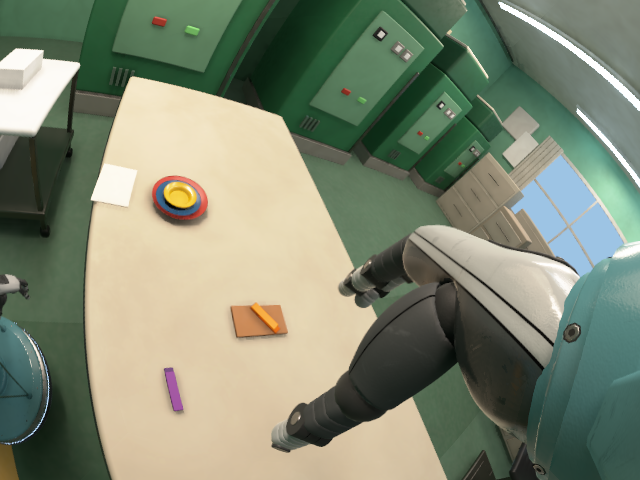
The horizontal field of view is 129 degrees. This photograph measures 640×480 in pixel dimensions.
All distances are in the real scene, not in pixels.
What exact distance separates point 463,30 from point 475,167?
2542 mm

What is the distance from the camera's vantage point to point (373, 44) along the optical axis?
2.137 m

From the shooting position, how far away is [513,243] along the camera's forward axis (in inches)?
114.14

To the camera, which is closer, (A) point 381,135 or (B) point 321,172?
(B) point 321,172

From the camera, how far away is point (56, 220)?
1.066 meters

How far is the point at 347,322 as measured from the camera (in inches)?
33.33

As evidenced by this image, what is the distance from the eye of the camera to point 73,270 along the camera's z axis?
1.019 meters

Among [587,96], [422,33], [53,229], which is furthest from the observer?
[587,96]

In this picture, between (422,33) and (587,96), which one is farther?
(587,96)

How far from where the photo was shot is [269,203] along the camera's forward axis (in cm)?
97.4

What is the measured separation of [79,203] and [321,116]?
231.4 cm

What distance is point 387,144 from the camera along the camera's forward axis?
3.697 m

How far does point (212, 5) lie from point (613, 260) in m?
2.187

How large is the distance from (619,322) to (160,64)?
7.697 ft

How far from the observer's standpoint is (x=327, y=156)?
323.9 cm

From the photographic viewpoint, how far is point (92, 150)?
143.7 cm

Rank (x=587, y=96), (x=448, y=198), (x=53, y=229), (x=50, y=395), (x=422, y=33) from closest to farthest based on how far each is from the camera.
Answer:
(x=50, y=395) → (x=53, y=229) → (x=422, y=33) → (x=587, y=96) → (x=448, y=198)

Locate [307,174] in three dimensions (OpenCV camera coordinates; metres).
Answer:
(-0.056, -0.293, 1.249)

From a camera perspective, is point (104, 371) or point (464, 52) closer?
point (104, 371)

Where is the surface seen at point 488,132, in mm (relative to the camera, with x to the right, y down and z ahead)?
(2962, -1890, 4156)

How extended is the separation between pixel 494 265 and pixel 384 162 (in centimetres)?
418.4

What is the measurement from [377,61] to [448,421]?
3251 mm

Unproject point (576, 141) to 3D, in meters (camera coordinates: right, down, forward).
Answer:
(4.886, -1.876, 3.627)
